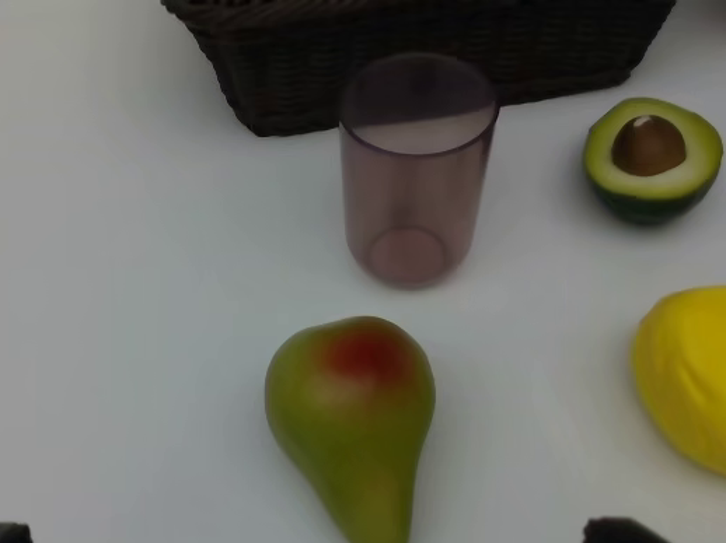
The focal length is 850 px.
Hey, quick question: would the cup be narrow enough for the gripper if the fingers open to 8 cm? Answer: yes
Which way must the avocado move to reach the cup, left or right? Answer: left
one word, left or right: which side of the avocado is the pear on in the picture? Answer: left
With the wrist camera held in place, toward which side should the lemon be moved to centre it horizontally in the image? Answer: left
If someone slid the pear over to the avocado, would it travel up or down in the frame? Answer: up
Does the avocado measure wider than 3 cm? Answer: yes
